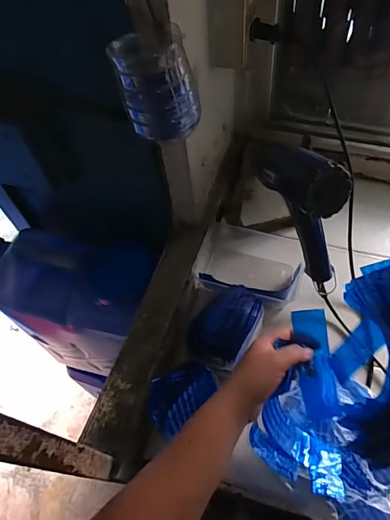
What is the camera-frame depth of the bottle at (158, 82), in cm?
39.3
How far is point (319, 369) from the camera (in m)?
0.424
